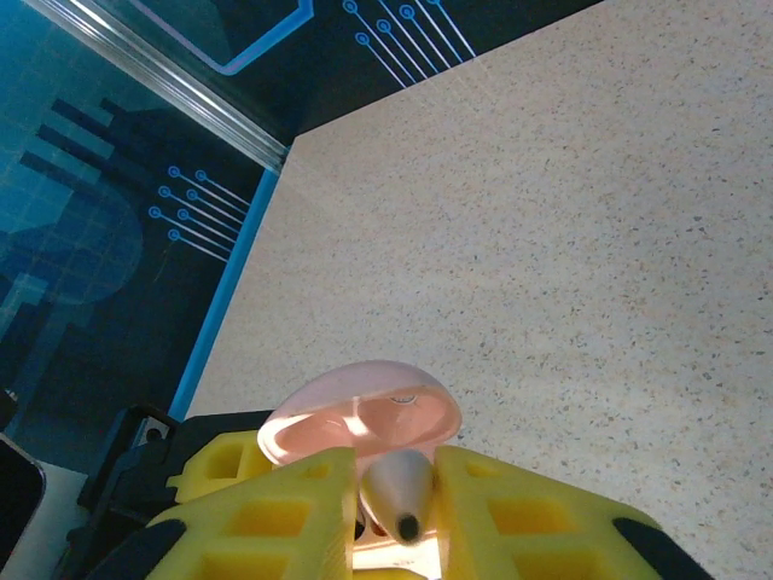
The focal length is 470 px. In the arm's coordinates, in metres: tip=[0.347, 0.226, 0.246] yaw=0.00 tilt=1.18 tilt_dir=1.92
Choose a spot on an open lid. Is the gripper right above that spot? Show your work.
Open lid: at (362, 417)
Going straight down, the gripper lands at: (395, 470)
Error right in the image ≈ -0.010 m
Error up in the image ≈ 0.013 m
Image right, in the arm's axes = (cos(yaw), sin(yaw)) = (cos(0.00), sin(0.00)) = (1.000, 0.000)
Image up, in the arm's axes = (-sin(yaw), cos(yaw)) = (0.000, 1.000)
Move = error right · image right + error up · image up = -0.010 · (1.000, 0.000) + 0.013 · (0.000, 1.000) = (-0.010, 0.013) m
Goal = tip + move = (0.347, 0.226) + (-0.010, 0.013) = (0.337, 0.239) m
Distance to move = √((-0.010)² + 0.013²) = 0.016 m
Lined up (within 0.02 m)? 0.016 < 0.02, so yes
